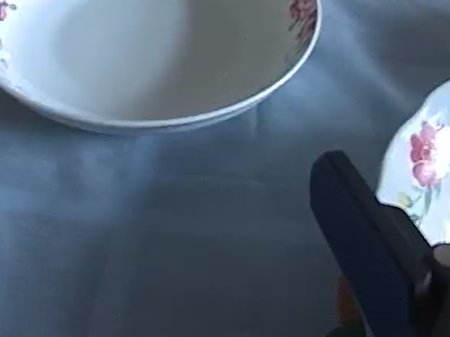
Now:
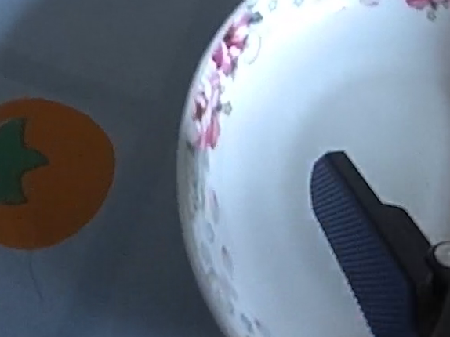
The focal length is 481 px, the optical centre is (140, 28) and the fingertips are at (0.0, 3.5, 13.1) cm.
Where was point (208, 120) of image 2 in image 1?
out of view
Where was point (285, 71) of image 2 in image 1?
out of view
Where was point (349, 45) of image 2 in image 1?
out of view
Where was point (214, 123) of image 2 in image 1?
[1, 9]
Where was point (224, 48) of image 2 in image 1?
out of view
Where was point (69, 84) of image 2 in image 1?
out of view
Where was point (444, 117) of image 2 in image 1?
[180, 0]
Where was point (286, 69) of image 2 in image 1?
out of view
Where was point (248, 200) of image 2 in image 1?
[25, 48]
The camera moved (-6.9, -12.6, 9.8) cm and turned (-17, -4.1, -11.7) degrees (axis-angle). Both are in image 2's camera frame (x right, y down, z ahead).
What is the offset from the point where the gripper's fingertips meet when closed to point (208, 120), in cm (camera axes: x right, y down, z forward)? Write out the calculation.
Same point in image 1: out of view, so can't triangulate
Depth ≈ 13.9 cm
Right of the camera = (x − centre x) × depth / focal length = (208 − 140) × 13.9 / 481 = 2.0 cm
Down from the camera = (y − centre y) × depth / focal length = (120 − 28) × 13.9 / 481 = 2.7 cm
Offset = (right, down, depth) − fingertips = (2.0, 2.7, 13.9) − (0.0, 3.5, 13.1) = (2.0, -0.8, 0.8) cm
Would the fingertips close on that exact spot? maybe
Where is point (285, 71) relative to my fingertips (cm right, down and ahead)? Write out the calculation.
Same point in image 1: out of view, so can't triangulate
Depth ≈ 16.6 cm
Right of the camera ≈ 5.2 cm
Down from the camera ≈ 1.5 cm
Offset = (right, down, depth) − fingertips = (5.2, 1.5, 16.6) − (0.0, 3.5, 13.1) = (5.2, -2.0, 3.5) cm
Would the fingertips close on that exact spot? no
